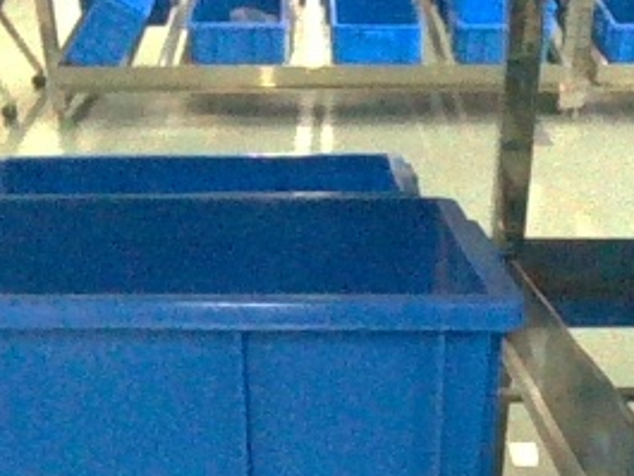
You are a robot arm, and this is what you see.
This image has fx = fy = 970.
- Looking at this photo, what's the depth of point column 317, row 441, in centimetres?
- It's roughly 47.9cm from the lens.
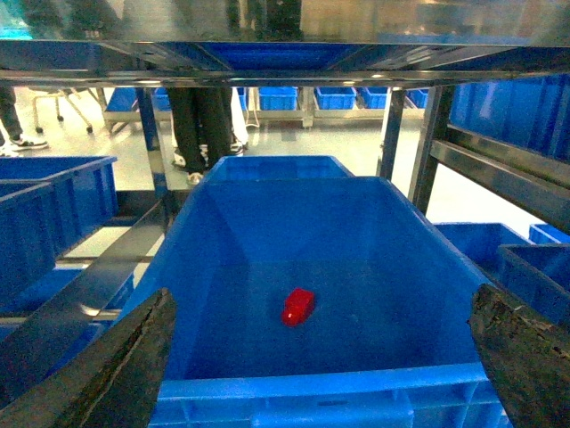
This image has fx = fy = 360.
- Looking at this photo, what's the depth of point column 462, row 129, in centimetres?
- It's roughly 91.8cm from the lens.
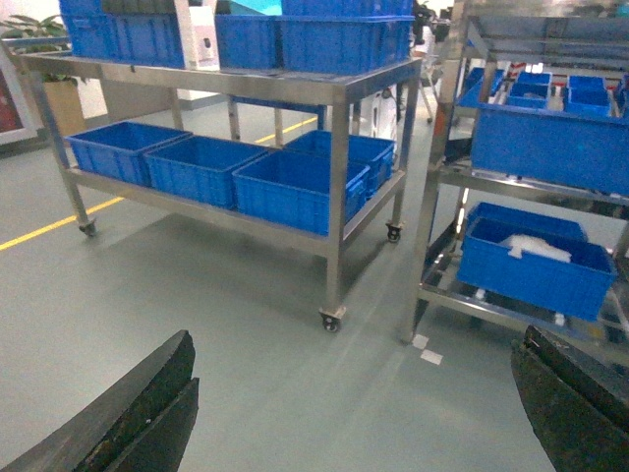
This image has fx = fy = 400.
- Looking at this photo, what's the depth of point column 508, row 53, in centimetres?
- It's roughly 135.2cm from the lens.
